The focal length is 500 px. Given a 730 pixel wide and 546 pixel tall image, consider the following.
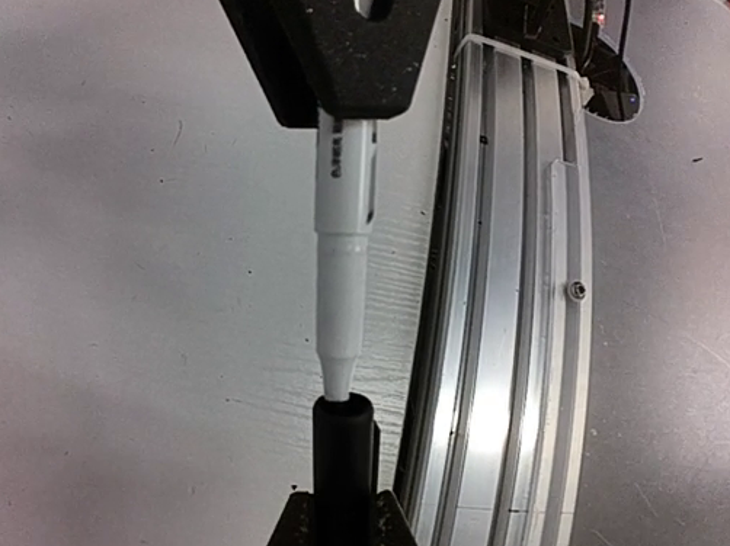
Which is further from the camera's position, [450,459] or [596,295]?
[596,295]

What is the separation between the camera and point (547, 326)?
0.259 metres

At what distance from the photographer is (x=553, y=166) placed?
294mm

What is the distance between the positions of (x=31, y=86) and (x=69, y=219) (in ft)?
0.335

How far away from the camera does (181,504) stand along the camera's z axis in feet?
0.660

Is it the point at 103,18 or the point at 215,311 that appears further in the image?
the point at 103,18

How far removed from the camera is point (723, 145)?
14.13 inches

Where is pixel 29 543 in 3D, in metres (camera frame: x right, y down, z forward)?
(-0.159, 0.133, 0.176)

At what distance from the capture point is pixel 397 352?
24.7 cm

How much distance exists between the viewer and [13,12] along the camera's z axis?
254 millimetres

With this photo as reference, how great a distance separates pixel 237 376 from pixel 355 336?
158 mm

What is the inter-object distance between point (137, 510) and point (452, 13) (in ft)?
1.243

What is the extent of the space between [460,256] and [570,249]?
0.073 m

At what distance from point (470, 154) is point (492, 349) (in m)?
0.115

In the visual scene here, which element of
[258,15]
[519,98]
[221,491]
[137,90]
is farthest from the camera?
[519,98]

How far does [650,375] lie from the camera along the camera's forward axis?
10.45 inches

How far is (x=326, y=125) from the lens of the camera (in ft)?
0.250

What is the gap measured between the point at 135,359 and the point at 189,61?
0.179 metres

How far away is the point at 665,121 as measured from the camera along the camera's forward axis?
0.343 metres

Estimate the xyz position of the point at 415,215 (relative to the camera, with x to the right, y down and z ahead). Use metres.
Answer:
(0.028, -0.032, 0.273)

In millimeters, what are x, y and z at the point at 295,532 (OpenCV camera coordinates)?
(-12, 45, 78)

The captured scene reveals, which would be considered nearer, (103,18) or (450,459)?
(450,459)

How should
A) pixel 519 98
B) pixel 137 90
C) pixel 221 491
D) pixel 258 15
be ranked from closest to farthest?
pixel 258 15 → pixel 221 491 → pixel 137 90 → pixel 519 98
